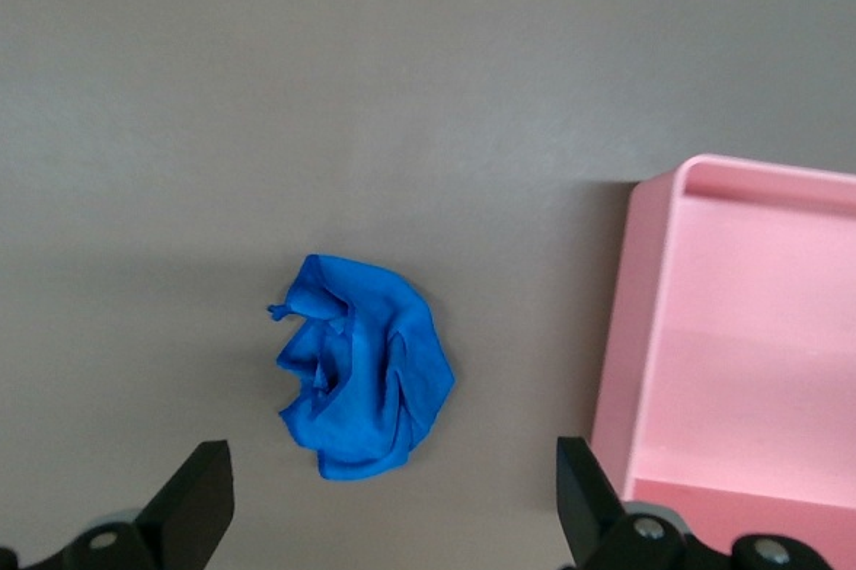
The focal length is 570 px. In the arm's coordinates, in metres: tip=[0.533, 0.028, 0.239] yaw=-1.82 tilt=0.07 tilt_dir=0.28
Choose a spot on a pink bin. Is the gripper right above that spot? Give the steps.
Pink bin: at (746, 406)
Where the gripper would land: (424, 309)
Gap right in the picture: about 0.238 m
Gap up in the picture: about -0.080 m
Picture right, in the arm's axes = (cos(yaw), sin(yaw)) = (cos(-1.82), sin(-1.82)) = (-0.247, -0.969)
Picture up, in the arm's axes = (-sin(yaw), cos(yaw)) = (0.969, -0.247)
Move = gap right * picture right + gap up * picture up = 0.238 * (-0.247, -0.969) + (-0.080) * (0.969, -0.247) = (-0.136, -0.211) m
Target = tip + move = (0.533, 0.028) + (-0.136, -0.211) = (0.397, -0.183) m
Distance to move = sqrt((-0.136)^2 + (-0.211)^2) = 0.251 m
Lined up (within 0.02 m)? 0.251 >= 0.02, so no
